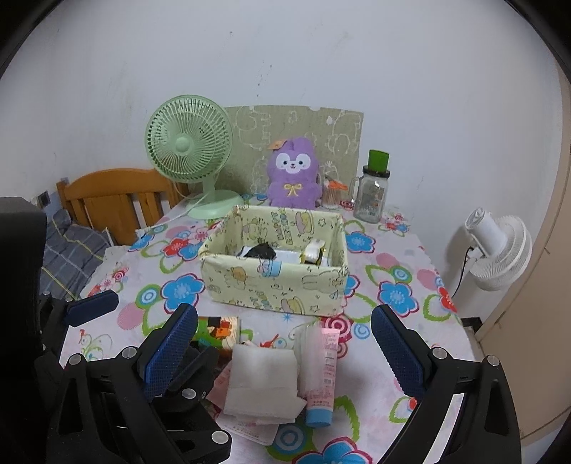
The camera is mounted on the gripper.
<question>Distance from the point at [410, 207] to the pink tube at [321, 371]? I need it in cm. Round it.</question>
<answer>roughly 65 cm</answer>
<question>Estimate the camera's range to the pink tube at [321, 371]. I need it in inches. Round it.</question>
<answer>roughly 8 in</answer>
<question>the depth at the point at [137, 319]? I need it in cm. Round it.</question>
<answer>roughly 29 cm</answer>
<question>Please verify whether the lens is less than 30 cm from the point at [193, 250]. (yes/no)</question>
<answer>no</answer>
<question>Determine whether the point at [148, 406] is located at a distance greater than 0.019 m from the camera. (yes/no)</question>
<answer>yes</answer>
